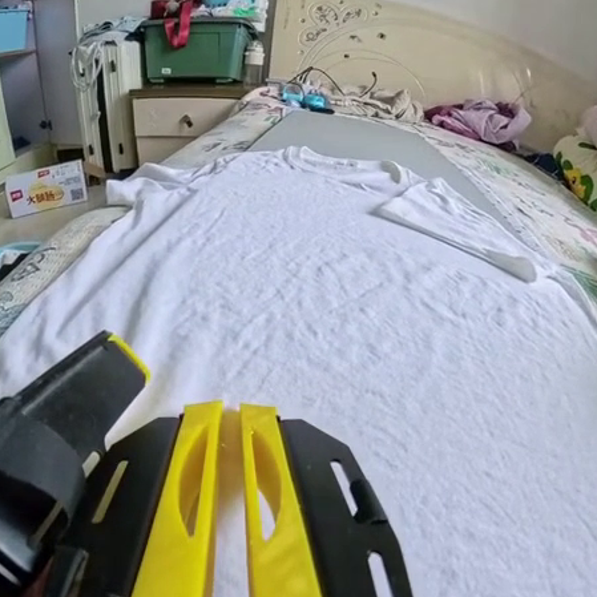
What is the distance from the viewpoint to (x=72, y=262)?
30.2cm

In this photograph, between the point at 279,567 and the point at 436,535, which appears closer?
the point at 279,567

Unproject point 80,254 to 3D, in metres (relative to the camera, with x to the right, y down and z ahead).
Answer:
(-0.198, -0.051, 0.316)

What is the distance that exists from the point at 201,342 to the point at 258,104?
140.5 cm

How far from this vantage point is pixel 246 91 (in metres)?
1.601

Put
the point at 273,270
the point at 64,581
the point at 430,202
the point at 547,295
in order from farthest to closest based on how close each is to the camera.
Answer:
the point at 430,202, the point at 547,295, the point at 273,270, the point at 64,581

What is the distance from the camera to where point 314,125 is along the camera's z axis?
41.60 inches

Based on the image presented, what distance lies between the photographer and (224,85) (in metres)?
1.703

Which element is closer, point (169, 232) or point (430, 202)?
point (169, 232)

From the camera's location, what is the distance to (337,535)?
67 millimetres

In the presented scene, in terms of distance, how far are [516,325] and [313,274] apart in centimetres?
18.7

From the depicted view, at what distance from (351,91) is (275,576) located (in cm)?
193.0

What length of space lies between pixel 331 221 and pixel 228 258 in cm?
14.9

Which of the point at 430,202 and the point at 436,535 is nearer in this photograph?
the point at 436,535

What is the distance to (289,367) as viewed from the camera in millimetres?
218

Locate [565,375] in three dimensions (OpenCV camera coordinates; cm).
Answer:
(22.5, 4.6, 27.1)

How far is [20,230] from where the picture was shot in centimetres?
141.4

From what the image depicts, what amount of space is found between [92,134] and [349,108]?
4.037ft

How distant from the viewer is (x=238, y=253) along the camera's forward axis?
1.071 ft

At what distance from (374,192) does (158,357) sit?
431 mm

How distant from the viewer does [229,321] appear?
0.804 feet

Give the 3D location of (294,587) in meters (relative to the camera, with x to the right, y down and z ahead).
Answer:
(0.001, 0.051, 0.054)

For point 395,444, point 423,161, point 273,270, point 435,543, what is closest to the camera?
point 435,543
